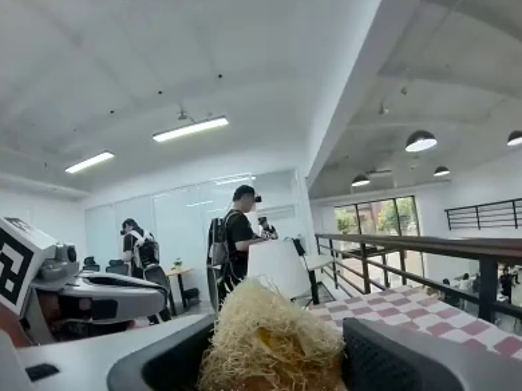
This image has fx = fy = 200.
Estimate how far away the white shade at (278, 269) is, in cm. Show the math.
True span ~ 17.9 cm
Edge pixels: (248, 269), (305, 269)
Span in the image = 305 - 248 = 57 px
Distance = focal length * true span / span in the image = 200 * 17.9 / 57 = 62.8 cm
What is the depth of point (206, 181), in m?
3.953
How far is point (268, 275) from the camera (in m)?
0.583
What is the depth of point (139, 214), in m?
3.892
